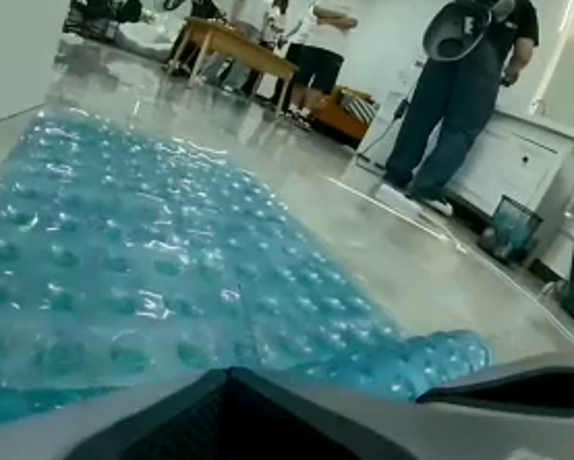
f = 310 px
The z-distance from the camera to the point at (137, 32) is 388.7 cm.
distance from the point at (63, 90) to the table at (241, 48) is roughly 168.2 cm
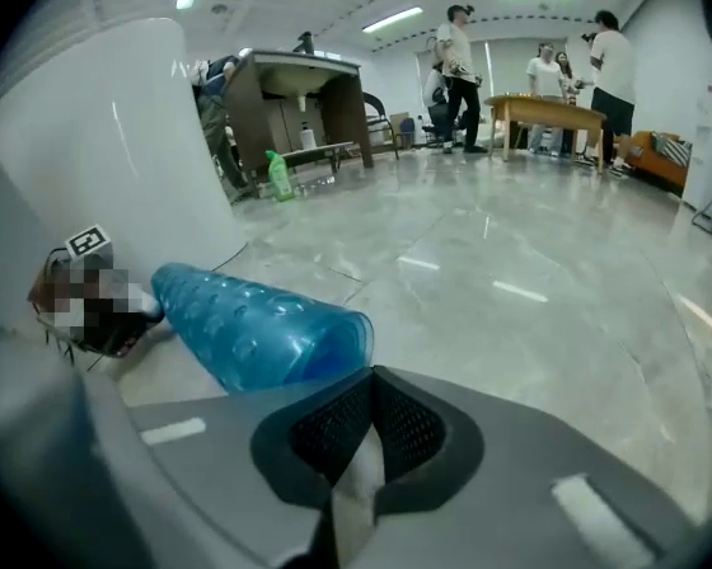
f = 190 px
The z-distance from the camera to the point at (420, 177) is 70.1 cm.
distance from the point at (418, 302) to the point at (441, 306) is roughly 2.3 cm
